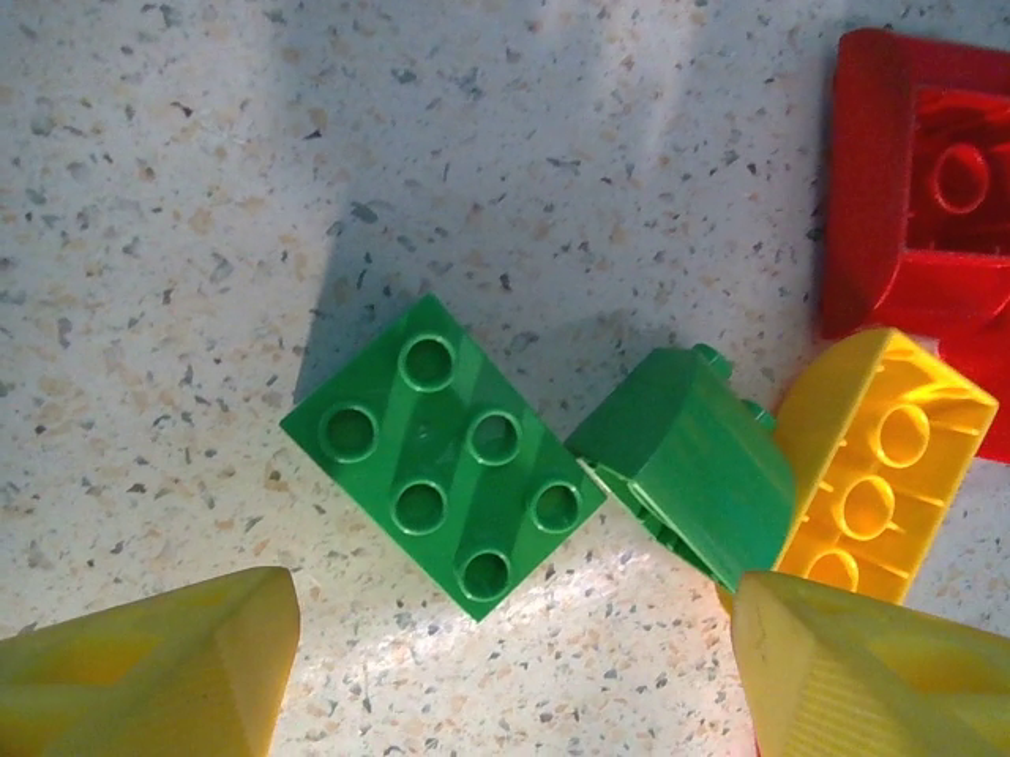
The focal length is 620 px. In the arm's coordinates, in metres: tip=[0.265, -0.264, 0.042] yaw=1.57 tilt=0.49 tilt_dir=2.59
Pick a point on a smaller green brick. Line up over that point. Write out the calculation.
Smaller green brick: pixel (422, 429)
Going straight down, the gripper lands at: (499, 582)
Error right in the picture ≈ -0.013 m
Error up in the picture ≈ 0.026 m
Picture right, in the arm's axes = (cos(yaw), sin(yaw)) = (cos(1.57), sin(1.57)) = (0.001, 1.000)
Picture up, in the arm's axes = (-sin(yaw), cos(yaw)) = (-1.000, 0.001)
Move = error right · picture right + error up · picture up = -0.013 · (0.001, 1.000) + 0.026 · (-1.000, 0.001) = (-0.026, -0.013) m
New position = tip + move = (0.265, -0.264) + (-0.026, -0.013) = (0.239, -0.277) m
Length of the move = √((-0.026)² + (-0.013)²) = 0.029 m
Lined up already (within 0.02 m)? 0.029 ≥ 0.02, so no
